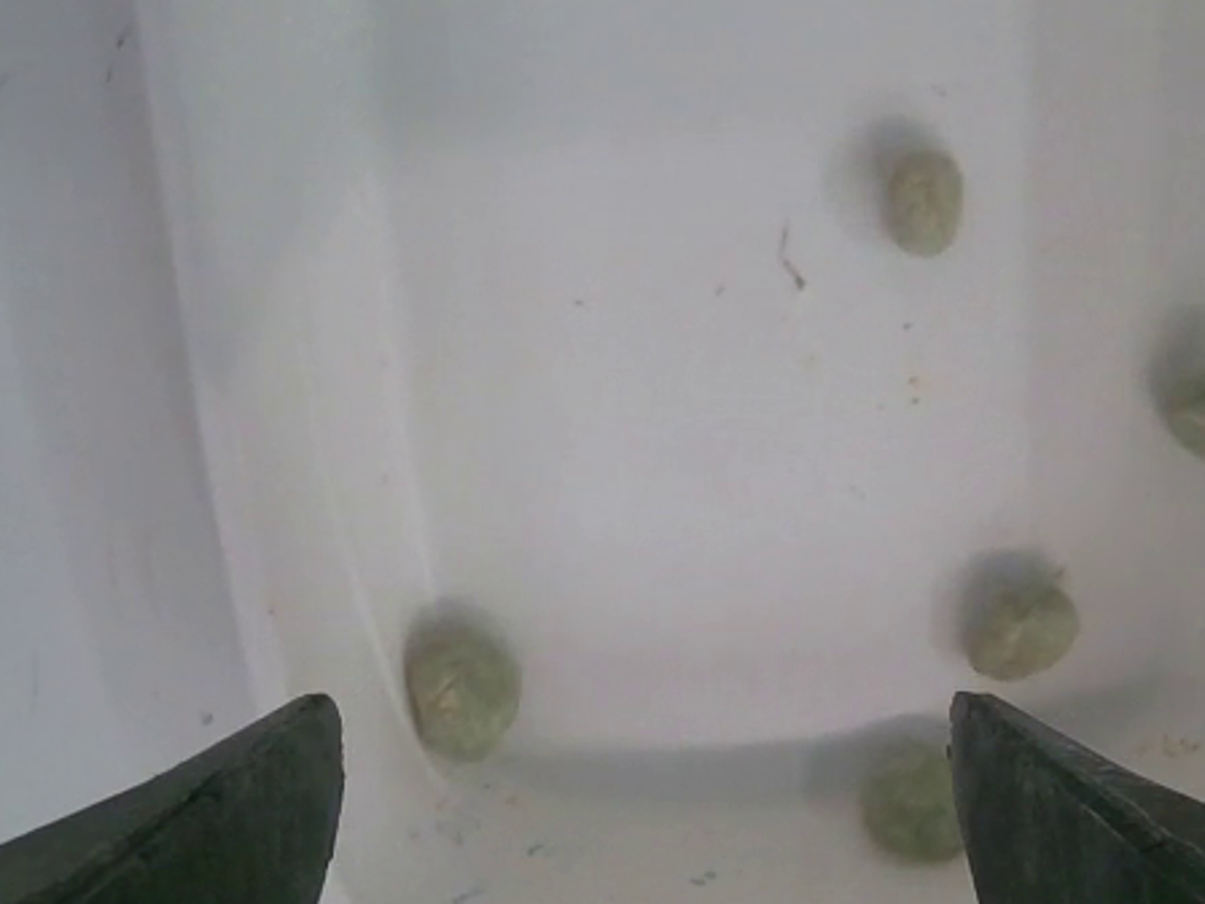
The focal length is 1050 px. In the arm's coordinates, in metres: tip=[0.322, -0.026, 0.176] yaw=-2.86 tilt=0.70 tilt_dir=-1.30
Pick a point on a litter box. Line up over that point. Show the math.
Litter box: at (571, 348)
Where the gripper would land: (645, 556)
Error right in the picture ≈ -0.020 m
Error up in the picture ≈ 0.060 m
Picture right, in the arm's axes = (cos(yaw), sin(yaw)) = (cos(-2.86), sin(-2.86)) = (-0.961, -0.278)
Picture up, in the arm's axes = (-sin(yaw), cos(yaw)) = (0.278, -0.961)
Move = error right × picture right + error up × picture up = -0.020 × (-0.961, -0.278) + 0.060 × (0.278, -0.961) = (0.036, -0.052) m
New position = tip + move = (0.322, -0.026) + (0.036, -0.052) = (0.358, -0.078) m
Length of the move = √(0.036² + (-0.052)²) = 0.063 m
Lined up already (within 0.02 m)? 0.063 ≥ 0.02, so no
